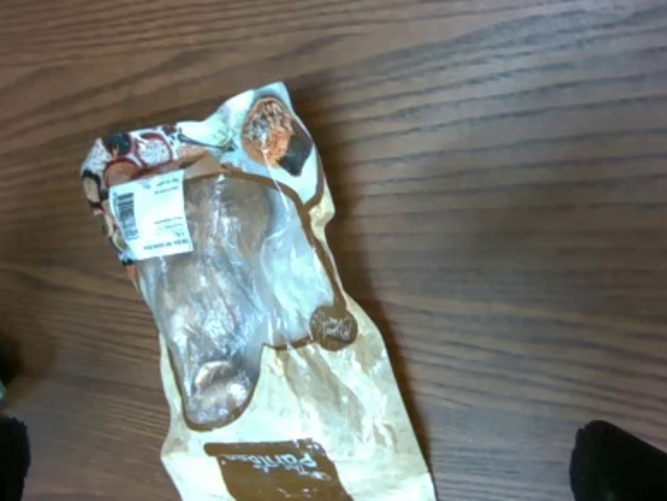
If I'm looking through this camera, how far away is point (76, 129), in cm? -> 31.1
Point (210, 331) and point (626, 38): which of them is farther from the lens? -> point (210, 331)
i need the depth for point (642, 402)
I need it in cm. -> 24.0
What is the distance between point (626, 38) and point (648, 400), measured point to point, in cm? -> 14.6
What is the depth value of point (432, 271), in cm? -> 25.8
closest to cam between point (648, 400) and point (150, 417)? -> point (648, 400)
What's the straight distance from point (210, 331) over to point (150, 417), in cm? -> 10.5
